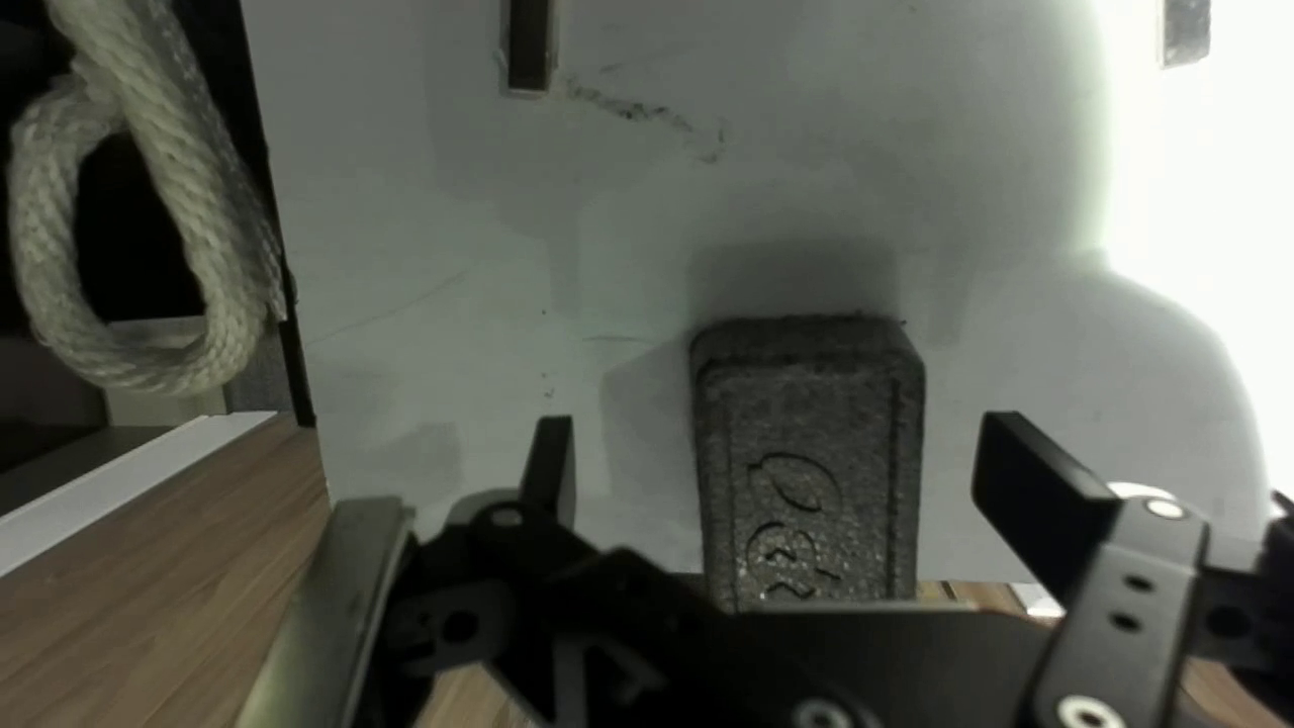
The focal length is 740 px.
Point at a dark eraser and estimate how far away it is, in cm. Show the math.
Position in the image: (811, 380)
Endpoints: (698, 467), (920, 457)
Apparent span = √((920 − 698)² + (467 − 457)²) = 222 px
True span ≈ 4.5 cm
Depth = focal length × true span / apparent span = 740 × 4.5 / 222 = 15.0 cm
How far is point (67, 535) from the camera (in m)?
0.849
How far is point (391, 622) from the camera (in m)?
0.095
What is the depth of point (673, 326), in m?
0.189
